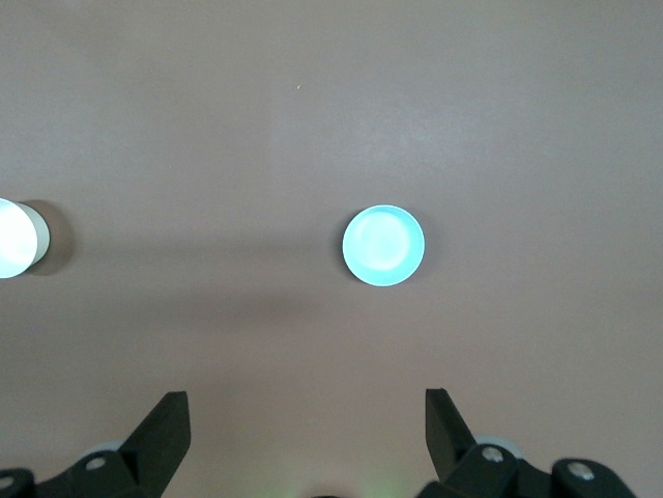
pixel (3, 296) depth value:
644 millimeters
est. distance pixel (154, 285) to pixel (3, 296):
249 millimeters
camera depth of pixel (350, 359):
661 millimeters
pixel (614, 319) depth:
645 millimeters
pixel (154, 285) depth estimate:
640 millimeters
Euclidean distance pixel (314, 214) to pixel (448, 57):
301 millimeters
